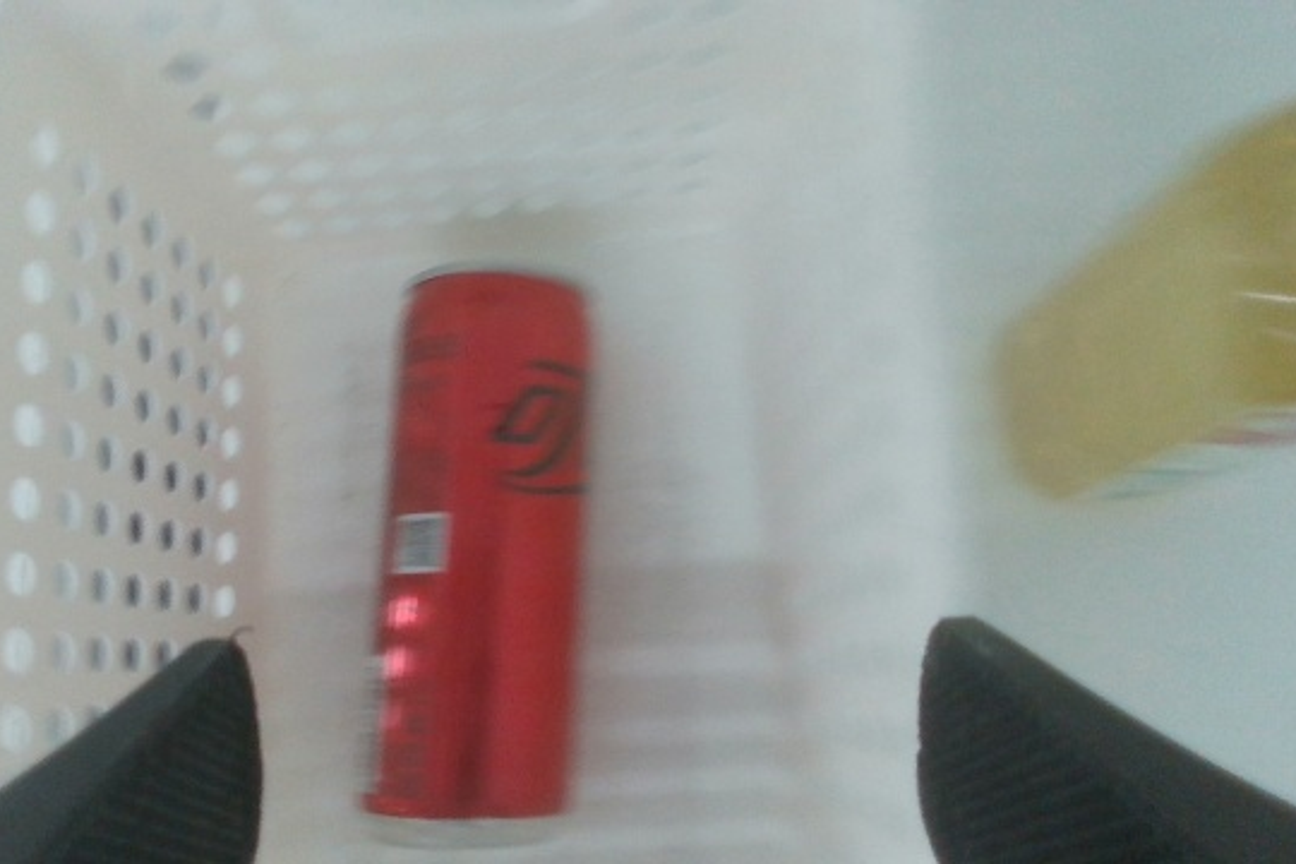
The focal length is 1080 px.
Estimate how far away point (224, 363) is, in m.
0.308
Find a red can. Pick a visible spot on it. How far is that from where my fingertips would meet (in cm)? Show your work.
Where the fingertips would meet: pixel (598, 698), depth ≈ 11.9 cm
Red can: pixel (486, 505), depth ≈ 25.6 cm
Ahead = object depth − fingertip depth = 25.6 − 11.9 = 13.7 cm
Right of the fingertips ≈ -2.2 cm
Down from the fingertips ≈ -1.3 cm
Straight-line distance = √(ahead² + right² + down²) = √(13.7² + (-2.2)² + (-1.3)²) = 13.9 cm
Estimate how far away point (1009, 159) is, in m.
0.352
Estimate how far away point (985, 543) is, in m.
0.325
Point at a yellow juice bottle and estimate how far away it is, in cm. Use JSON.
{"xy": [1162, 356], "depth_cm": 23.1}
